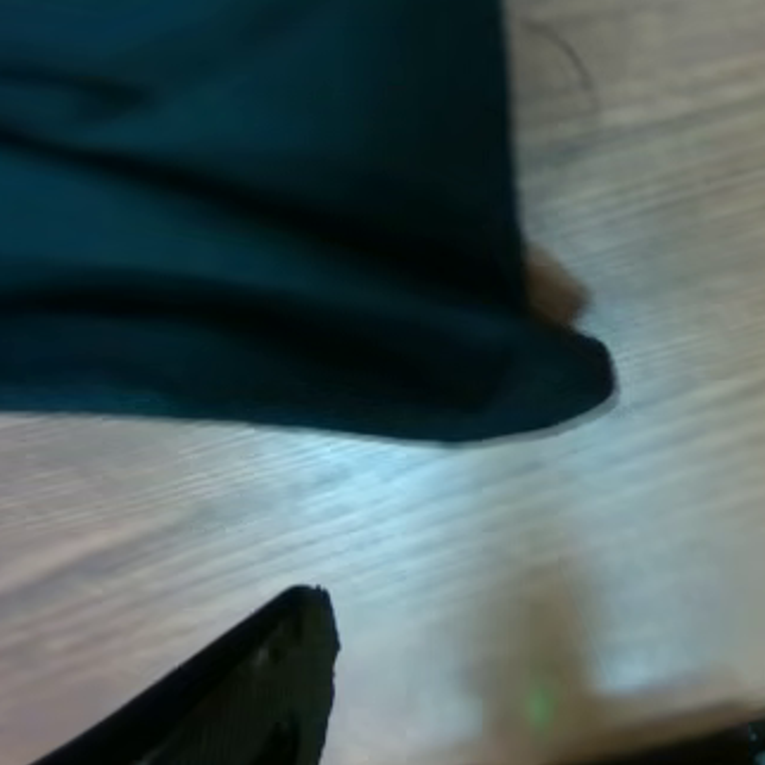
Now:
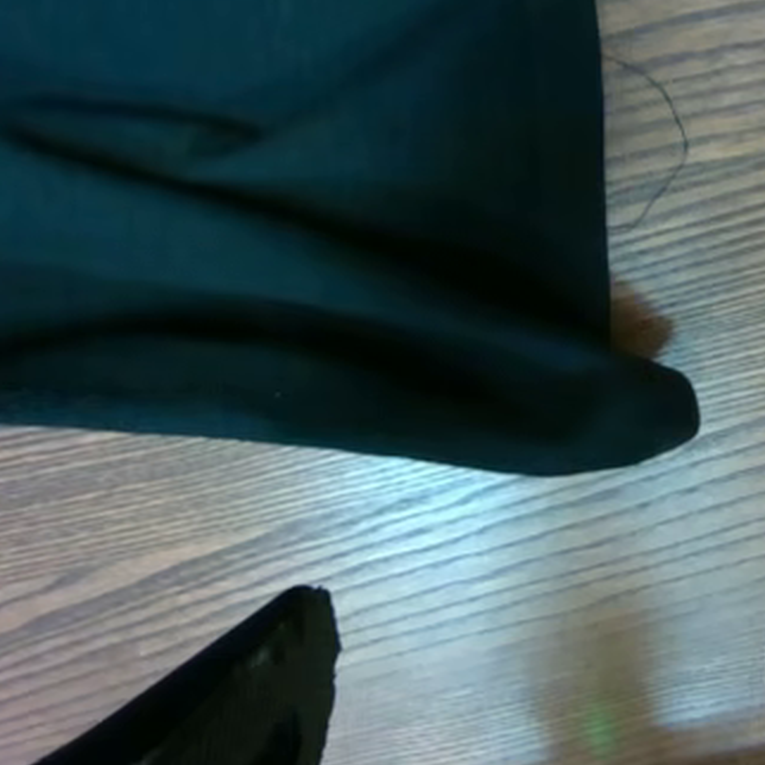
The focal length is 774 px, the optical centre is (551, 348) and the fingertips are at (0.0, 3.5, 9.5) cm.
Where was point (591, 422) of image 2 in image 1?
[508, 392]
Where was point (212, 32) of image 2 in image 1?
out of view
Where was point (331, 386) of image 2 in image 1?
[237, 361]
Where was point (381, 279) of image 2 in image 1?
[286, 250]
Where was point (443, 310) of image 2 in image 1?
[353, 281]
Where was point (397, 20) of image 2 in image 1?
out of view
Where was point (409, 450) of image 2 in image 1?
[322, 425]
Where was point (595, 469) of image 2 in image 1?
[515, 440]
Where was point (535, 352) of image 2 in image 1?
[450, 324]
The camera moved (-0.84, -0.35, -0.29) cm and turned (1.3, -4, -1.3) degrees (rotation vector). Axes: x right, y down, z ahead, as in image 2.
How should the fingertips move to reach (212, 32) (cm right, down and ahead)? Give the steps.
Match in image 1: out of view, so can't triangulate
Estimated depth ≈ 19.5 cm
Right of the camera ≈ -8.6 cm
Down from the camera ≈ -8.1 cm
From the fingertips = (right, down, depth) - fingertips = (-8.6, -8.1, 19.5) - (0.0, 3.5, 9.5) = (-8.6, -11.6, 10.0) cm
Between the fingers? no
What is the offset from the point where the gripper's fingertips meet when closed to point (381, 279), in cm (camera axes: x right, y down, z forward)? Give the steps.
Match in image 1: (286, 250)
Lens distortion: small
Corrected for the turn = (286, 250) rotated by (-1.3, 4, 1.3) degrees = (348, 264)
Shift in x = 348 - 381 = -33 px
Pixels from centre = 348 - 551 = -203 px
Depth = (focal length × move right - pixels from centre × move ahead) / shift = (774 × (-0.84) - (-203) × (-0.29)) / (-33) = (-650.16 - 58.87) / (-33) = -709.03 / (-33) = 21.5 cm
Right of the camera = (x - centre x) × depth / focal length = (381 - 551) × 21.5 / 774 = -4.7 cm
Down from the camera = (y - centre y) × depth / focal length = (279 - 348) × 21.5 / 774 = -1.9 cm
From the fingertips = (right, down, depth) - fingertips = (-4.7, -1.9, 21.5) - (0.0, 3.5, 9.5) = (-4.7, -5.4, 12.0) cm
Between the fingers? no
